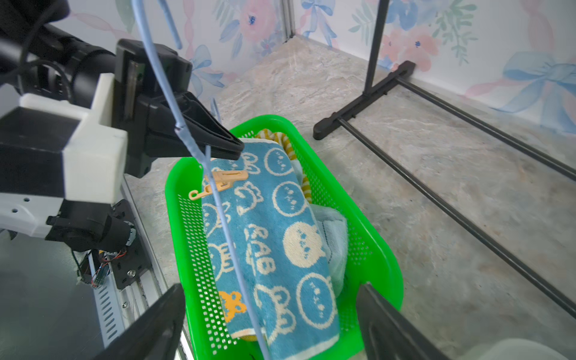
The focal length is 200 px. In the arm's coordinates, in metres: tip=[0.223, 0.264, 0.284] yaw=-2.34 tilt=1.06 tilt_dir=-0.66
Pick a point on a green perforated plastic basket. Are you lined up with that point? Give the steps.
Green perforated plastic basket: at (373, 265)
Going straight down, the gripper lands at: (301, 311)
Error right in the image ~ 0.093 m
Error up in the image ~ 0.052 m
Image right, in the arm's axes = (cos(yaw), sin(yaw)) = (cos(-2.34), sin(-2.34)) = (-0.696, -0.718)
Image up, in the arm's axes = (-sin(yaw), cos(yaw)) = (0.718, -0.696)
Move = error right * image right + error up * image up = 0.093 * (-0.696, -0.718) + 0.052 * (0.718, -0.696) = (-0.027, -0.103) m
Goal = tip + move = (0.223, 0.264) + (-0.027, -0.103) = (0.196, 0.161) m
Distance to move = sqrt((-0.027)**2 + (-0.103)**2) = 0.106 m
Lined up (within 0.02 m)? 0.106 >= 0.02, so no
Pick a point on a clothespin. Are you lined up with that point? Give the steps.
Clothespin: at (225, 178)
Going straight down, the gripper lands at: (301, 311)
Error right in the image ~ -0.085 m
Error up in the image ~ 0.132 m
Image right, in the arm's axes = (cos(yaw), sin(yaw)) = (cos(-2.34), sin(-2.34)) = (-0.696, -0.718)
Image up, in the arm's axes = (-sin(yaw), cos(yaw)) = (0.718, -0.696)
Move = error right * image right + error up * image up = -0.085 * (-0.696, -0.718) + 0.132 * (0.718, -0.696) = (0.154, -0.031) m
Goal = tip + move = (0.223, 0.264) + (0.154, -0.031) = (0.377, 0.233) m
Distance to move = sqrt(0.154**2 + (-0.031)**2) = 0.157 m
Lined up (within 0.02 m)? 0.157 >= 0.02, so no
